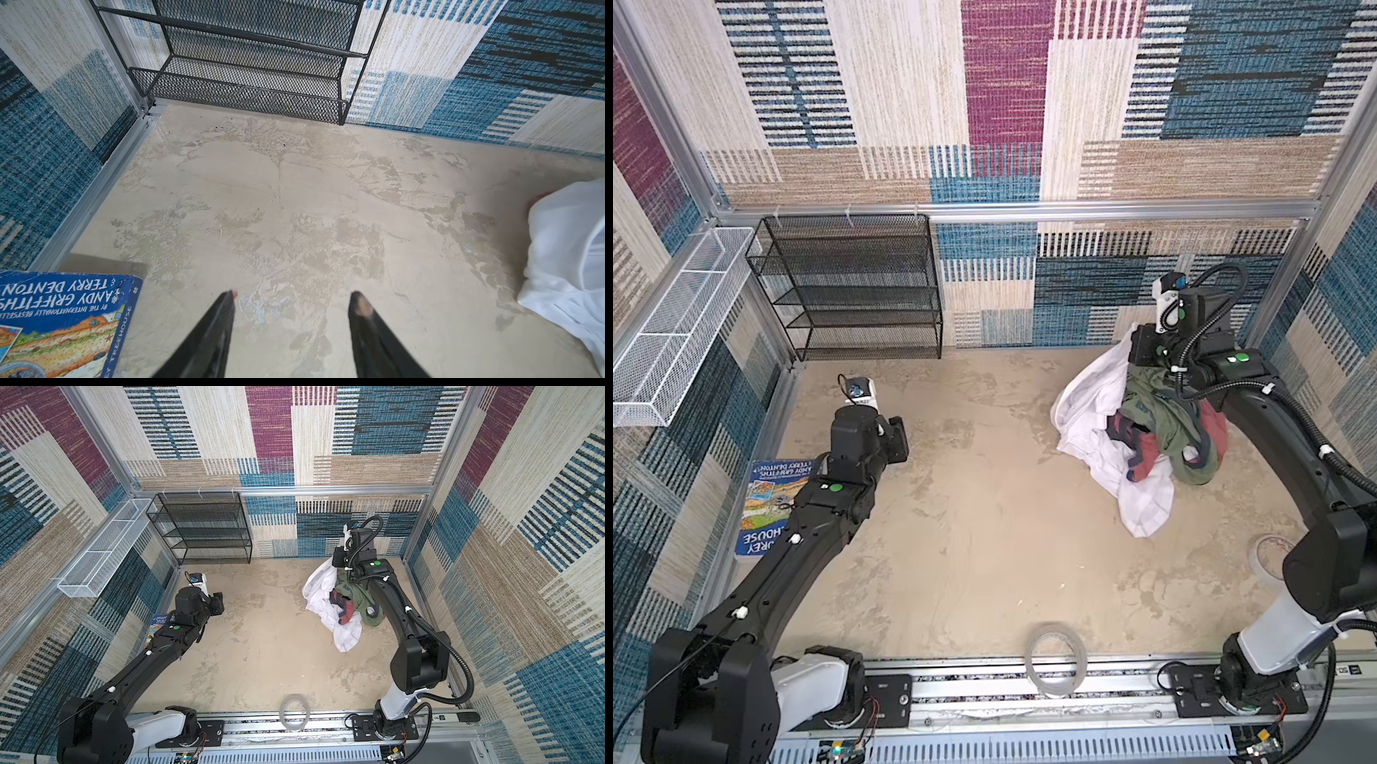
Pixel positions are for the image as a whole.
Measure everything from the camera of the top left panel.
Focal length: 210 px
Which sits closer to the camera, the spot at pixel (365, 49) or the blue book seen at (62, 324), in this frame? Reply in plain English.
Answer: The blue book seen at (62, 324) sits closer.
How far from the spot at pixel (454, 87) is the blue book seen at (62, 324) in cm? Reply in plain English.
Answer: ~67.2 centimeters
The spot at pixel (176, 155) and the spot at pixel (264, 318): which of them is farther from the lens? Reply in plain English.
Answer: The spot at pixel (176, 155) sits farther back.
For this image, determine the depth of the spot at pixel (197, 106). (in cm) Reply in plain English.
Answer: Close to 45.9 centimeters.
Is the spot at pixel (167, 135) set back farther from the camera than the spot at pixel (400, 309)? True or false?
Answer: true
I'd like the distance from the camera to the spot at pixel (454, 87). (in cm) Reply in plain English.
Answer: Looks like 42.3 centimeters.
